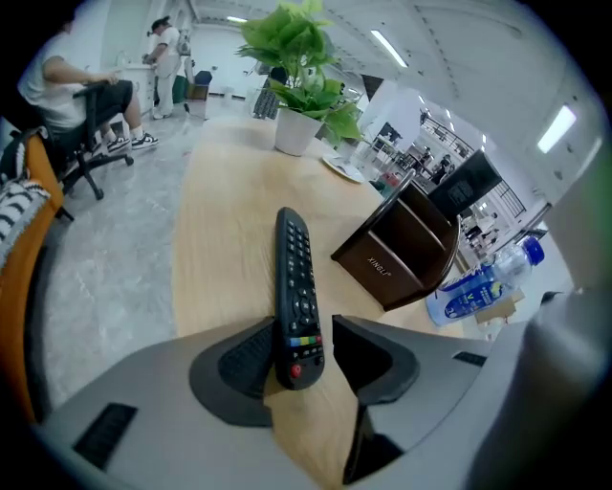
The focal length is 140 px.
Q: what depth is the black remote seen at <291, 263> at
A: ~12.3 cm
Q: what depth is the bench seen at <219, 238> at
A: ~13.1 cm
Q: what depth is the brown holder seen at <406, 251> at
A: ~15.7 cm
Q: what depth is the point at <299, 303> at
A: ~11.5 cm
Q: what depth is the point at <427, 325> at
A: ~17.5 cm
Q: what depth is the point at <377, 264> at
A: ~14.4 cm
